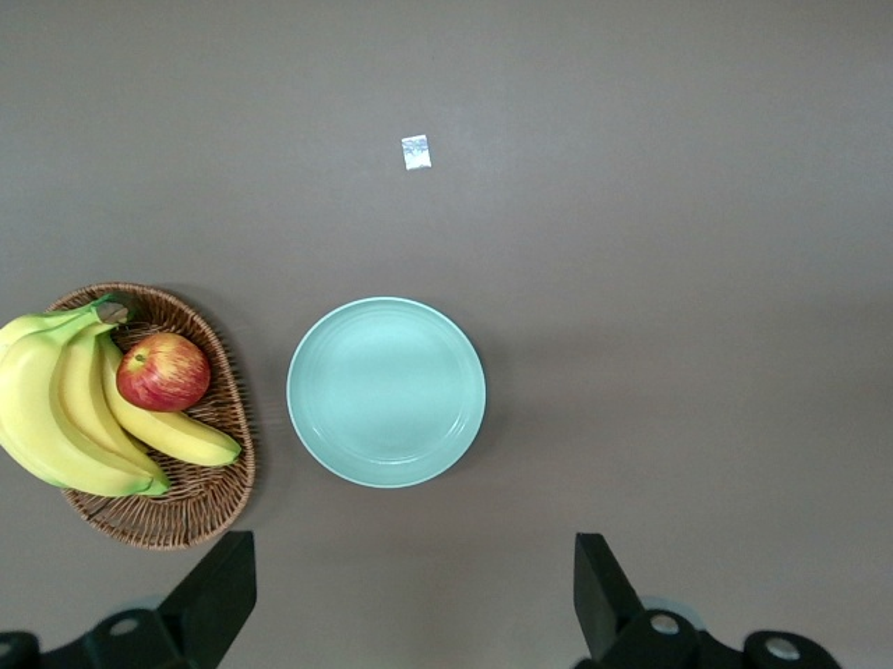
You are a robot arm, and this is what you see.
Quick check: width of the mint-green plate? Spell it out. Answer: Twenty centimetres.
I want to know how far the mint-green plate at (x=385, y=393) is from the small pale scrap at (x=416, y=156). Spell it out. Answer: Twenty-four centimetres.
